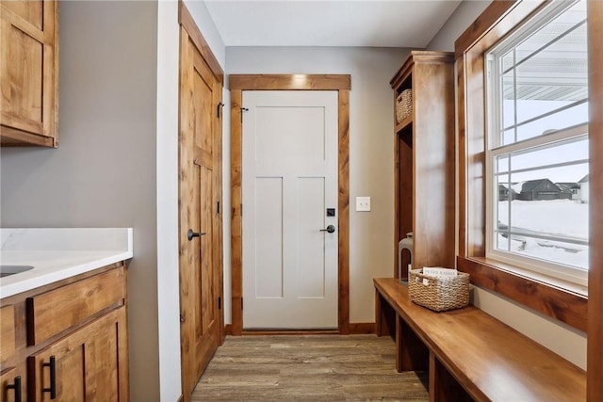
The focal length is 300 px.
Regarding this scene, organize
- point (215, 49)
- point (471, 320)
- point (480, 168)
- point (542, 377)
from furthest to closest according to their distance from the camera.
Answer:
point (215, 49)
point (480, 168)
point (471, 320)
point (542, 377)

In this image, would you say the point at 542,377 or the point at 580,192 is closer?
the point at 542,377

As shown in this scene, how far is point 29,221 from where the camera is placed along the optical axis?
1356 mm

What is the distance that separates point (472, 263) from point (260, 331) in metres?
1.76

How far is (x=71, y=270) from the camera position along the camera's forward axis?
1029mm

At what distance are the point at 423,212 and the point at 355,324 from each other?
3.90ft

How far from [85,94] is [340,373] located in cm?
214

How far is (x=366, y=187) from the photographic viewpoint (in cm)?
263

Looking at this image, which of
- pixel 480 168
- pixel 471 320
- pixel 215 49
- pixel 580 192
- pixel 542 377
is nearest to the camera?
pixel 542 377

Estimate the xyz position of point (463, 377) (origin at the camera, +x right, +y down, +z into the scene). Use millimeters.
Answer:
(592, 645, 1109)

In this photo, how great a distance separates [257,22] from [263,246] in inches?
69.0

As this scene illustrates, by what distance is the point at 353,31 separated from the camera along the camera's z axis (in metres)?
2.35

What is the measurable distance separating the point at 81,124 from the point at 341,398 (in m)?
1.97

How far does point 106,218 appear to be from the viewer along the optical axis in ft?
4.45

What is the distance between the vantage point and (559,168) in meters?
1.38

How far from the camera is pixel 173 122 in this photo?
5.11 feet

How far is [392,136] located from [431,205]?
83 cm

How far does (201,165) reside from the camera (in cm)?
201

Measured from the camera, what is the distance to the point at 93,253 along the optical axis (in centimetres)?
129

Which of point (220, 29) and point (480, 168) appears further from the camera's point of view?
point (220, 29)

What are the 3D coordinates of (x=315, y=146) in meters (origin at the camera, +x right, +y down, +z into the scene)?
(0.12, -0.47, 2.61)

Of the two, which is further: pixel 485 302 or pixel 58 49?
pixel 485 302

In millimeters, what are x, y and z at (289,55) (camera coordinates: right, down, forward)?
(-101, -1255, 2604)
